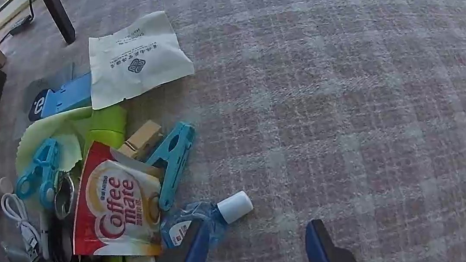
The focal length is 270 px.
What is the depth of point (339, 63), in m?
0.17
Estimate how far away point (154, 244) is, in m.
0.15
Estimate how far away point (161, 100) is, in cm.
18.1
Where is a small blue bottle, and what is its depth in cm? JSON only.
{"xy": [225, 212], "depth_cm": 14.5}
